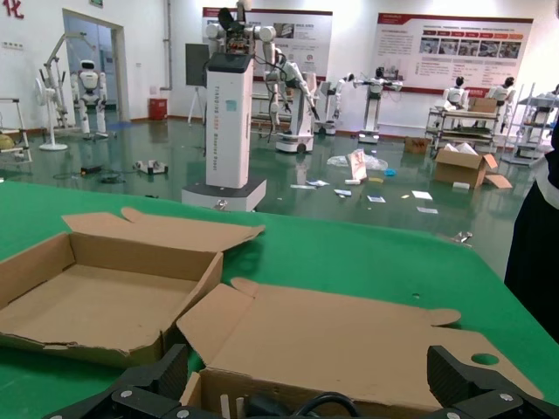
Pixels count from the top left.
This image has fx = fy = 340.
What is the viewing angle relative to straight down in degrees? 70
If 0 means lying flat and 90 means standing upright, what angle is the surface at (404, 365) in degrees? 13
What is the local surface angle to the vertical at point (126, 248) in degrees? 4
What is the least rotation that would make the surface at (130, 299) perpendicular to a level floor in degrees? 90
